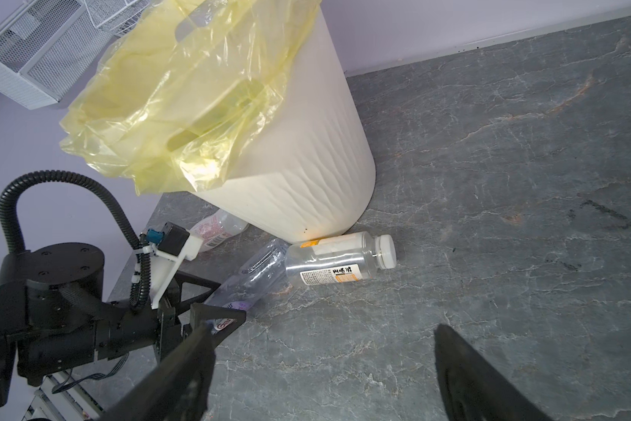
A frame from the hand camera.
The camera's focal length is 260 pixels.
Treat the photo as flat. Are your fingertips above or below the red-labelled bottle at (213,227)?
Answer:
below
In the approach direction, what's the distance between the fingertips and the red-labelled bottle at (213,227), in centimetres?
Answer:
approximately 32.9cm
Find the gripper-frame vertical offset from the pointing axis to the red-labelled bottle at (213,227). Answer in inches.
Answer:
6.8in down
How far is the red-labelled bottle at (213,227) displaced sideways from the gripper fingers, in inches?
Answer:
7.7in to the left
